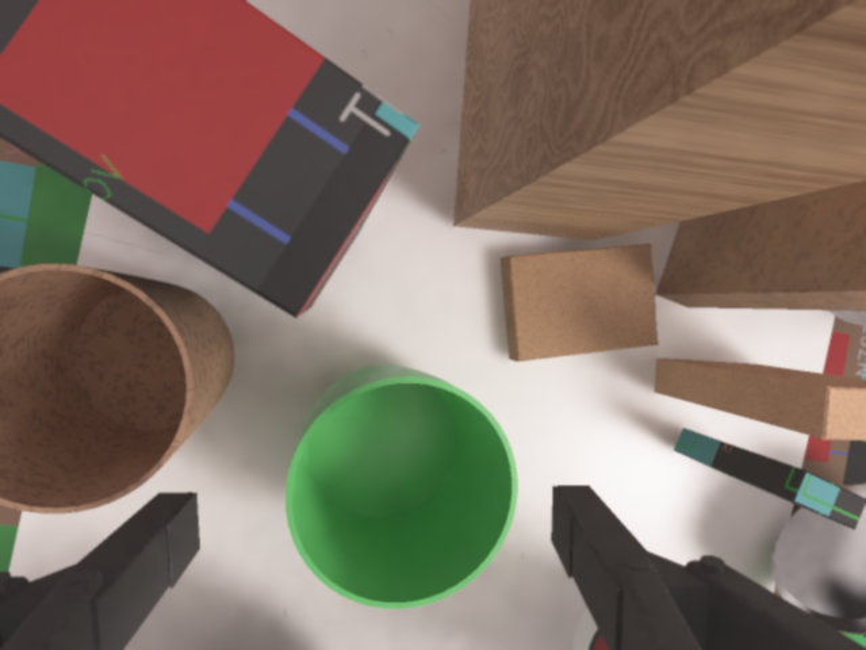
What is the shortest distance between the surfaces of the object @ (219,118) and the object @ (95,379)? 1.9 centimetres
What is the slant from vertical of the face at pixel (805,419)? 0°
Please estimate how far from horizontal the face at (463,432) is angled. 85°
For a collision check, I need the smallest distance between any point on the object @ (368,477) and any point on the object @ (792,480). 11.2 centimetres
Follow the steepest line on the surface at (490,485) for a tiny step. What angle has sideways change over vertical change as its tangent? 2°
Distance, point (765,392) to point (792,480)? 3.9 centimetres
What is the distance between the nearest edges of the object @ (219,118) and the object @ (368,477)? 3.1 centimetres
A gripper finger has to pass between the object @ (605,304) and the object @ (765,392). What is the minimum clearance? 1.0 centimetres
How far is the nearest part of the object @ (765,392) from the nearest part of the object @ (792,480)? 1.8 centimetres
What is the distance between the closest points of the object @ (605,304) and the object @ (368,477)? 3.5 centimetres
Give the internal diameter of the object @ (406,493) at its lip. 7.8 centimetres
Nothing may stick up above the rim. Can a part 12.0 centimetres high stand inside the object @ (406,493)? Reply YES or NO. NO
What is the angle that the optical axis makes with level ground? 79°
